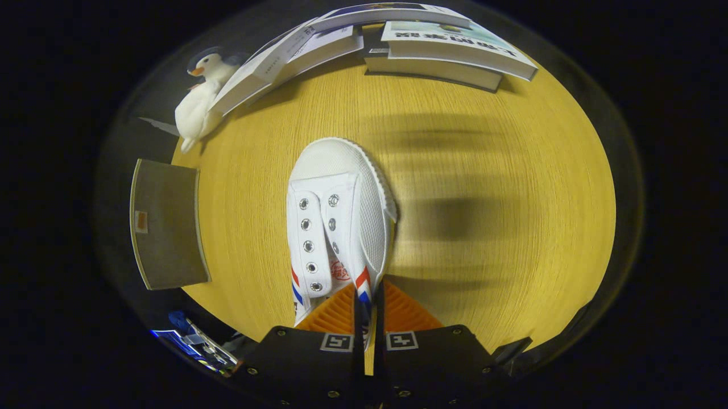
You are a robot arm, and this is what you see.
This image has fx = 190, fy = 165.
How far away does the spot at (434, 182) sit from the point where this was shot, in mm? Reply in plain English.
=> Its depth is about 169 mm.
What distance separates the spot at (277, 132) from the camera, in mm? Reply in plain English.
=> Around 215 mm.
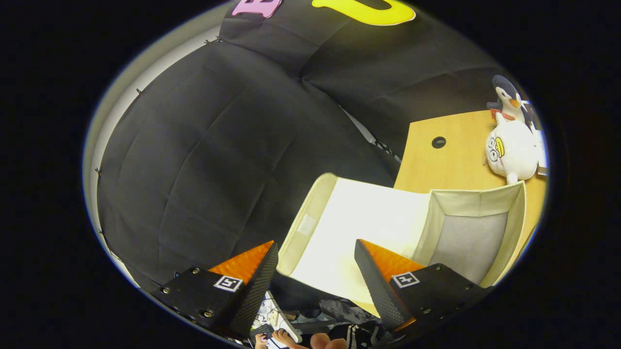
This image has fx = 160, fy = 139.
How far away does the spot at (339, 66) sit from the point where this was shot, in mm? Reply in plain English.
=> Its depth is about 529 mm.
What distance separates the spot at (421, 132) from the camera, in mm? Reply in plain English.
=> Around 535 mm.
